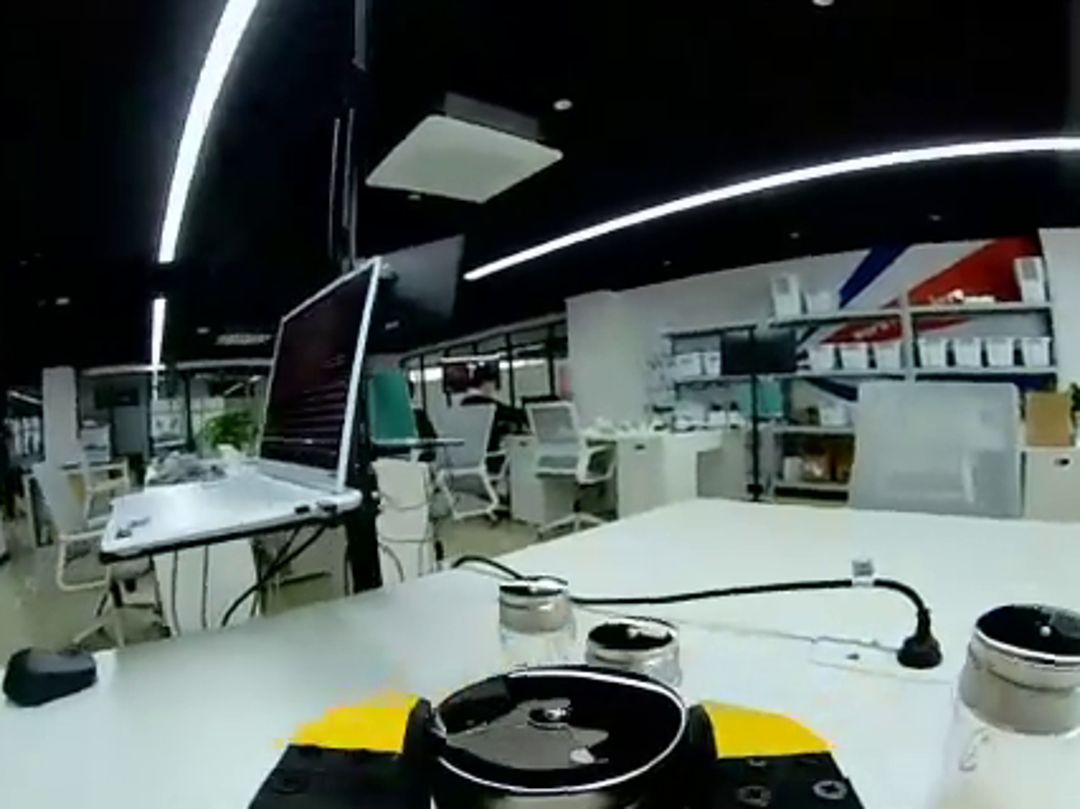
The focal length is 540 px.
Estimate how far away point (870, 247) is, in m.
4.395
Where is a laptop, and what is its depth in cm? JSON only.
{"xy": [295, 478], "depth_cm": 57.2}
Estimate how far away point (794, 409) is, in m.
4.979
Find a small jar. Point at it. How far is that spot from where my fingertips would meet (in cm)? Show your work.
Where the fingertips would meet: pixel (606, 680), depth ≈ 12.8 cm
Small jar: pixel (536, 609), depth ≈ 30.0 cm
Forward = object depth - fingertip depth = 30.0 - 12.8 = 17.2 cm
Right of the fingertips ≈ -2.6 cm
Down from the fingertips ≈ 3.0 cm
Distance = sqrt(forward^2 + right^2 + down^2) = sqrt(17.2^2 + (-2.6)^2 + 3.0^2) = 17.7 cm
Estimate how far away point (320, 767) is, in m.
0.072
